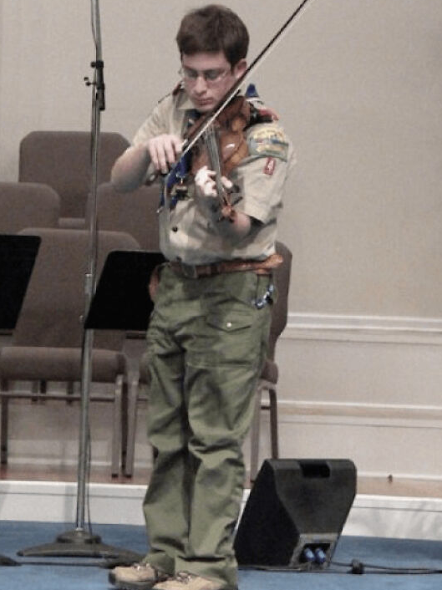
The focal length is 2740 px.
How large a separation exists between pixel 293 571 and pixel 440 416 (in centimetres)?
396

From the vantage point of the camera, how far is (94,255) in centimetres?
775

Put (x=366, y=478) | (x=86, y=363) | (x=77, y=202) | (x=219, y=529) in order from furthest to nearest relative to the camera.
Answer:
(x=77, y=202) → (x=366, y=478) → (x=86, y=363) → (x=219, y=529)

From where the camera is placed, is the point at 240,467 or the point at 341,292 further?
the point at 341,292

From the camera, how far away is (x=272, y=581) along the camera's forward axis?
691 cm

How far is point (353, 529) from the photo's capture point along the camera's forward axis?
8715 mm

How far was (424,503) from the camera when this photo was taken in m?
8.70

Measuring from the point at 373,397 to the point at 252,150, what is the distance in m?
6.39

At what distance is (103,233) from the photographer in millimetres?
10870

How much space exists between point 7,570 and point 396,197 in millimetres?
7080

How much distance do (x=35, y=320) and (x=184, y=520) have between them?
14.2 feet

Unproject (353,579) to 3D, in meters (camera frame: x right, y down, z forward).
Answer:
(0.34, 0.73, 7.05)

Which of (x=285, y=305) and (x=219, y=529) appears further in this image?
(x=285, y=305)

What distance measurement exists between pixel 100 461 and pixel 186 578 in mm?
4117

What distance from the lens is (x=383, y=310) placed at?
13726mm

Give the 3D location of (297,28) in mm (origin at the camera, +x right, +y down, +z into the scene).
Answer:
(379, -1326, 13660)

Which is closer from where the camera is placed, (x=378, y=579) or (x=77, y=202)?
(x=378, y=579)

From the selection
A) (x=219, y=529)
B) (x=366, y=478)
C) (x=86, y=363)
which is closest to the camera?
(x=219, y=529)

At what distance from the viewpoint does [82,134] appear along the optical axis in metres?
12.7

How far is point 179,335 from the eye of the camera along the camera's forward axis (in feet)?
21.1

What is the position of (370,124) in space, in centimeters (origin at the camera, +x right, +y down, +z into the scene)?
(75, -85, 1378)

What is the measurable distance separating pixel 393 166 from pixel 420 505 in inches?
206

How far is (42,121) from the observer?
13712mm
